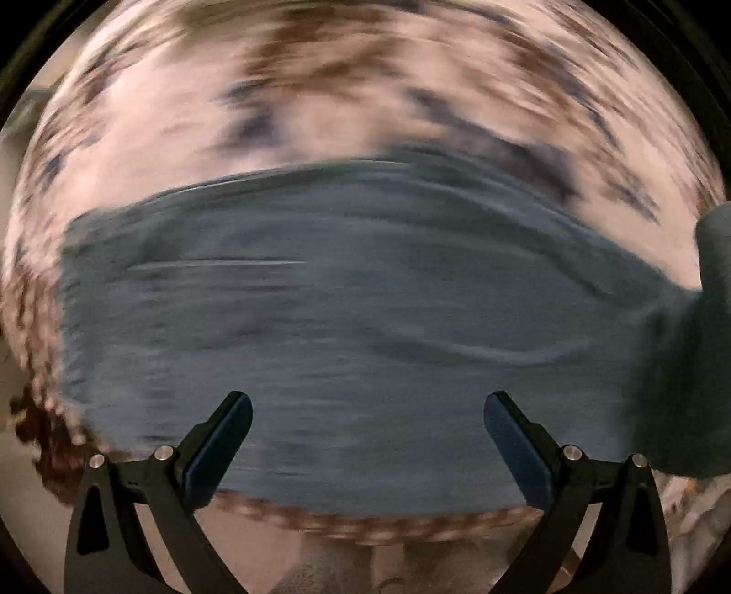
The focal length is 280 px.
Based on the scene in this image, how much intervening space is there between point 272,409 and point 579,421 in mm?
287

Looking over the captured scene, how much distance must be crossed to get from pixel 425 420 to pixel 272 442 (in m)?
0.125

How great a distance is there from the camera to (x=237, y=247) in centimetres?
19.7

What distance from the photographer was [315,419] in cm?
20.6

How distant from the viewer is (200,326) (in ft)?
0.665

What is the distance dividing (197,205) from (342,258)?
0.133 meters

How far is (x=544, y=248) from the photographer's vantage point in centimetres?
19.4

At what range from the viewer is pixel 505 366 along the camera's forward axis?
20.4 centimetres

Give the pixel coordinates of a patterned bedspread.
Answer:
(320, 100)

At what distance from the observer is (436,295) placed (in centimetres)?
20.0

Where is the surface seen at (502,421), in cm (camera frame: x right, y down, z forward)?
(5.0, 4.1, 9.0)

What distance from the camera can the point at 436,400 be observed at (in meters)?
0.205

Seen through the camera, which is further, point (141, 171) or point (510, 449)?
point (141, 171)

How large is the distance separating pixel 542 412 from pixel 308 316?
0.217 meters

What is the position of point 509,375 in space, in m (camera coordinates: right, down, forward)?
(0.115, 0.053, 0.204)

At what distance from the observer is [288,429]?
206mm
